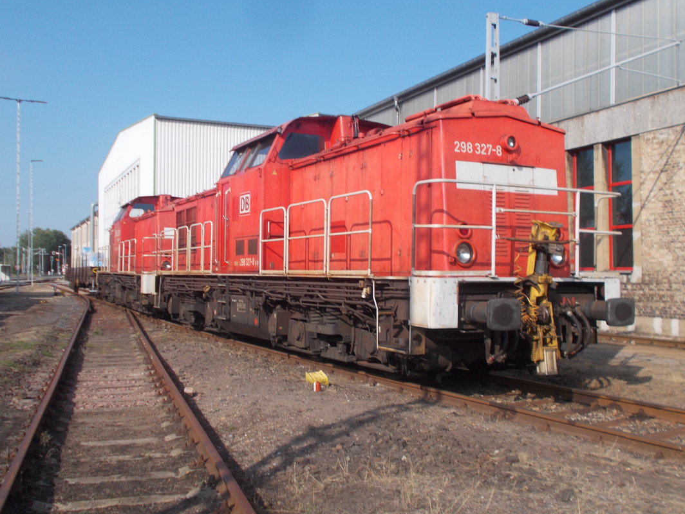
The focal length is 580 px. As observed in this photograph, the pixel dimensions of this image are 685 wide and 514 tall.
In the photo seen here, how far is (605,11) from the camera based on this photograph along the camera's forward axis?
16.3 metres

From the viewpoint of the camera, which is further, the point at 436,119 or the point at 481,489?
the point at 436,119

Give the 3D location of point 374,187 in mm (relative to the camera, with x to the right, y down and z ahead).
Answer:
(396, -862, 7283)

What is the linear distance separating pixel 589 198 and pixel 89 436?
15.0m

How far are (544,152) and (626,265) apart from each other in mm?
9786

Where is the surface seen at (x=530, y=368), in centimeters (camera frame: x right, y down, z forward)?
(214, 126, 663)

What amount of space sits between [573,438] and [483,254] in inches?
82.7

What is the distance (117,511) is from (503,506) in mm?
2459

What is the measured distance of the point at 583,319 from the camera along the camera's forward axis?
617 centimetres

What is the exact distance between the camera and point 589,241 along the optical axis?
16.7 meters

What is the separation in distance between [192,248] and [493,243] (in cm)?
796

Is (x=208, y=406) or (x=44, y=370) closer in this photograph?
(x=208, y=406)

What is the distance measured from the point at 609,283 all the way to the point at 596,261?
32.1 feet

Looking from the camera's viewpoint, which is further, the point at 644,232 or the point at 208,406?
the point at 644,232

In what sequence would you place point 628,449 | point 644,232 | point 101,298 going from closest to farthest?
point 628,449 → point 644,232 → point 101,298

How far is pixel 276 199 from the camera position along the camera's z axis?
9137 millimetres

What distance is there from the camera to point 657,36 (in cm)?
1514

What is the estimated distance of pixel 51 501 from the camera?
151 inches

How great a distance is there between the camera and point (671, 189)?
13.8 m

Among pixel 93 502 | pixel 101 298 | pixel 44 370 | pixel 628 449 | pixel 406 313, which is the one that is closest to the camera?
pixel 93 502

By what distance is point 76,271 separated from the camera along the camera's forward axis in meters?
33.4

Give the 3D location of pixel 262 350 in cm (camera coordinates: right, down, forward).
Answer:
(-140, 163, 1020)

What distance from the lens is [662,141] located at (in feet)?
45.7
